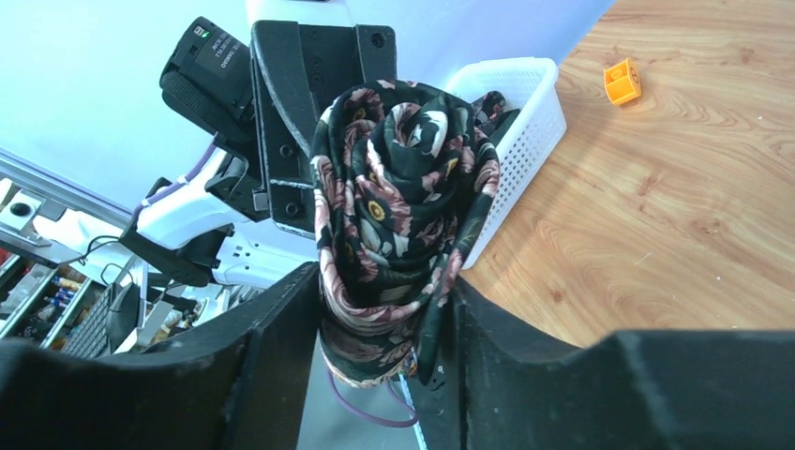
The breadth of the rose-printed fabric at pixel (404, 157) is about 1.9in.
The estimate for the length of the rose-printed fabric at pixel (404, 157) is 3.6in.
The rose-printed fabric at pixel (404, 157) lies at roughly 4.4in from the camera.
